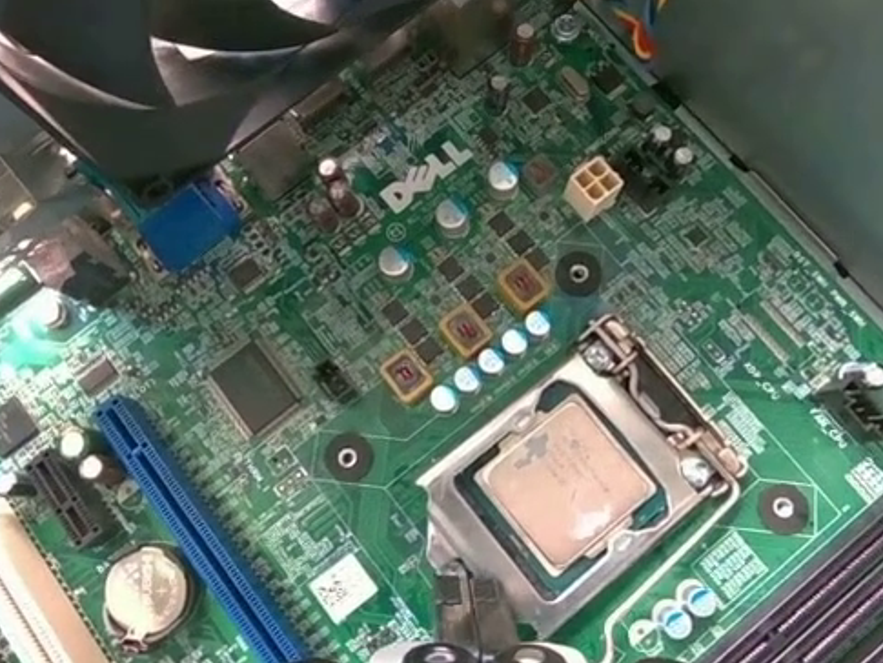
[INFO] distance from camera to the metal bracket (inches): 6.7
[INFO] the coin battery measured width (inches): 0.9
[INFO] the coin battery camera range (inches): 6.4
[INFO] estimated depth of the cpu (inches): 6.5
